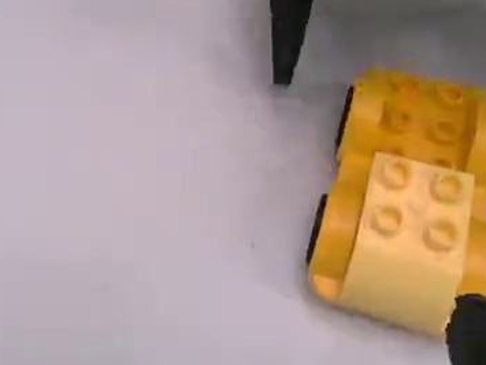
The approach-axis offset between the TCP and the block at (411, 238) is 6.3cm.
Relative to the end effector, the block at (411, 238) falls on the right.
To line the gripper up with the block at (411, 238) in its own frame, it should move 6.8cm right and 2.9cm down.
